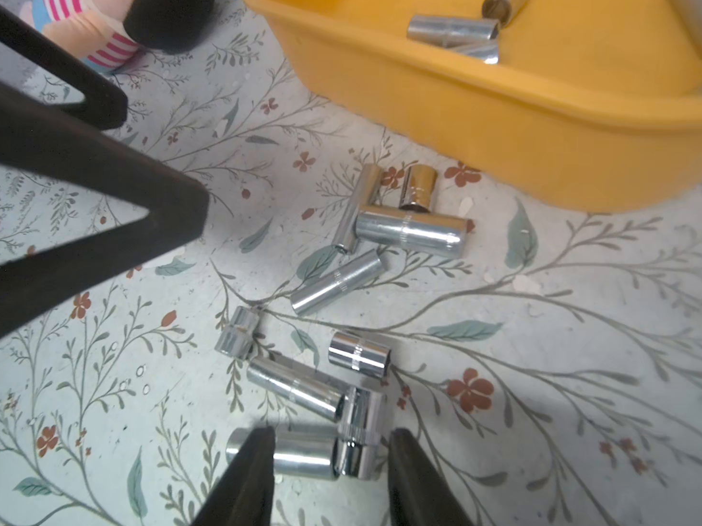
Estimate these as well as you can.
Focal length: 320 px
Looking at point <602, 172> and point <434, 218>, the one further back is point <434, 218>.
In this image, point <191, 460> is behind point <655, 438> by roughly 3.8 cm.
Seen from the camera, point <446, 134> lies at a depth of 14.9 cm.
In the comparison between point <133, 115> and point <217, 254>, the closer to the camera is point <217, 254>.
